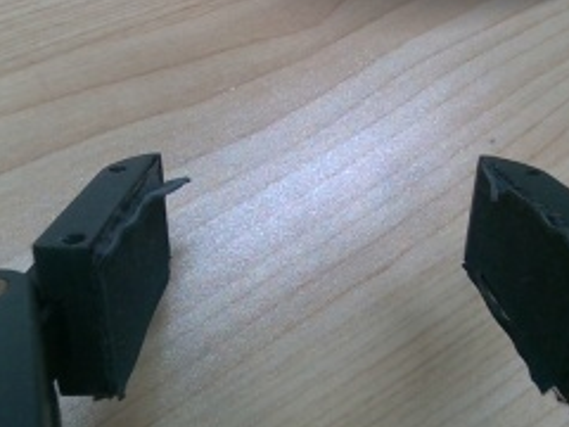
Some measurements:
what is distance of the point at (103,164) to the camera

11.6 centimeters

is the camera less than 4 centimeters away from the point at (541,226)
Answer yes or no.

no

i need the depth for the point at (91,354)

7.1 centimeters

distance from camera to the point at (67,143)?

11.7 centimeters

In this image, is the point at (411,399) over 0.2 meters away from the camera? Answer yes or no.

no

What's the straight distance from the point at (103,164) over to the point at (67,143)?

1.0 centimeters

